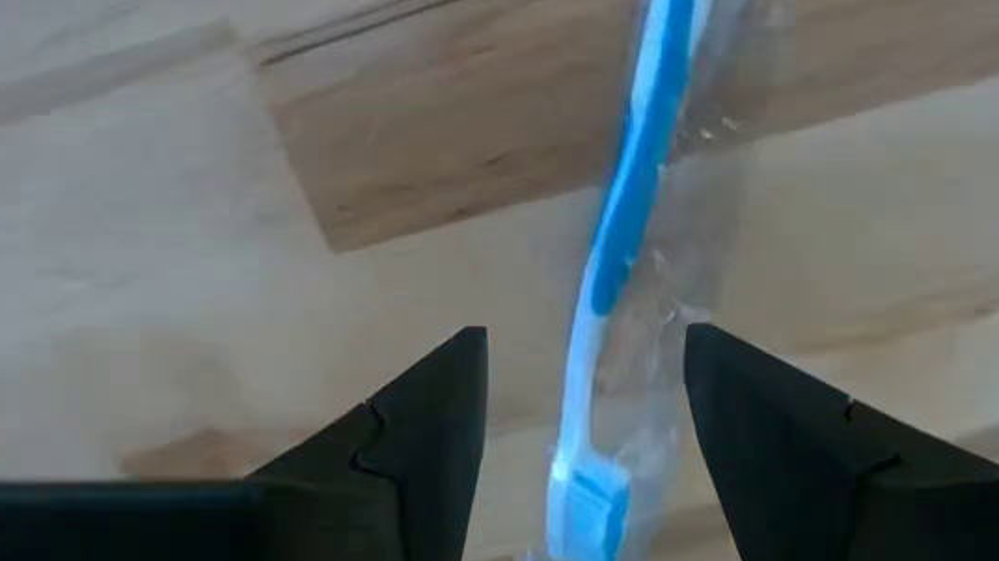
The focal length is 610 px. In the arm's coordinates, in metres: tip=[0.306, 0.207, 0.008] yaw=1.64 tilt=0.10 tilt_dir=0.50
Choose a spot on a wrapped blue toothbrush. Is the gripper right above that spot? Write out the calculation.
Wrapped blue toothbrush: at (630, 261)
Going straight down, the gripper lands at: (586, 290)
Error right in the image: about 0.009 m
Error up in the image: about 0.006 m
Image right, in the arm's axes = (cos(yaw), sin(yaw)) = (cos(1.64), sin(1.64)) = (-0.069, 0.998)
Image up, in the arm's axes = (-sin(yaw), cos(yaw)) = (-0.998, -0.069)
Move = error right * image right + error up * image up = 0.009 * (-0.069, 0.998) + 0.006 * (-0.998, -0.069) = (-0.007, 0.009) m
Target = tip + move = (0.306, 0.207) + (-0.007, 0.009) = (0.299, 0.216) m
Length of the move = sqrt((-0.007)^2 + 0.009^2) = 0.011 m
Lined up (within 0.02 m)? 0.011 < 0.02, so yes
